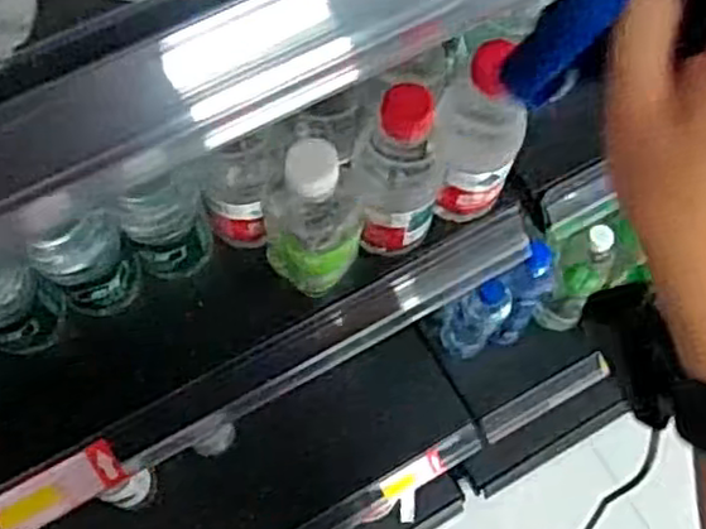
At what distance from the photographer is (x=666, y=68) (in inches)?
11.51

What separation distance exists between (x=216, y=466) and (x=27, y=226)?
2.150ft

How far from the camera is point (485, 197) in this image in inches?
24.33

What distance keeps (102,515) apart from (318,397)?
12.69 inches

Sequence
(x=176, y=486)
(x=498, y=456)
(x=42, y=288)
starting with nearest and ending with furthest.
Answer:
1. (x=42, y=288)
2. (x=176, y=486)
3. (x=498, y=456)

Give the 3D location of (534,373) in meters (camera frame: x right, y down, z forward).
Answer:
(0.251, 0.150, 1.148)

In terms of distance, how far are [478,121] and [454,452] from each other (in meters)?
0.695

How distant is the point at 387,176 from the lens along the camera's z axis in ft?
1.829

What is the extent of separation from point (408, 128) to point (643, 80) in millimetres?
220

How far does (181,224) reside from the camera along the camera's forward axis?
0.561 m

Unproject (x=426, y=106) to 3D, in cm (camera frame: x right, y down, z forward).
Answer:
(4.3, -9.3, 49.5)

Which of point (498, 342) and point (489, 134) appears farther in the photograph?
point (498, 342)

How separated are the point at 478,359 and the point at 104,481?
0.661 metres

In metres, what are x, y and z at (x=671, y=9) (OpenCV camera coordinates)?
(0.109, -0.087, 0.288)

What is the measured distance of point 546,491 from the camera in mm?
1408

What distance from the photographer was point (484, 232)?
0.674 m

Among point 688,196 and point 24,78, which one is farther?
point 688,196

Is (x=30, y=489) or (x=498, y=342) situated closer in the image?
(x=30, y=489)

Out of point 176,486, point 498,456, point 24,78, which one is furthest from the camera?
point 498,456

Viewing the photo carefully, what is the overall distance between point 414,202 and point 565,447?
3.092 feet

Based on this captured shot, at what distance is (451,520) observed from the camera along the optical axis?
1.446 m

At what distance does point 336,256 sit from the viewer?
576 millimetres

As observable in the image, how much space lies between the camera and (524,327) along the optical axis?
113.5cm
